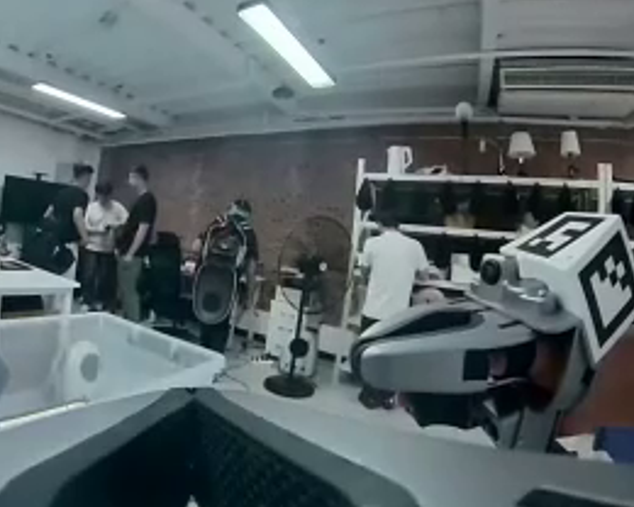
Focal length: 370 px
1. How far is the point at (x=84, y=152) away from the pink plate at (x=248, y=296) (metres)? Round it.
I don't see a pink plate.
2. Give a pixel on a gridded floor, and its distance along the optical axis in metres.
I'd need a view that shows the gridded floor, and this one doesn't.
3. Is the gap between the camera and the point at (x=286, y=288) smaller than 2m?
No
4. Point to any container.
(x=13, y=374)
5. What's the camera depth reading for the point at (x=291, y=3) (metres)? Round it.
2.4m
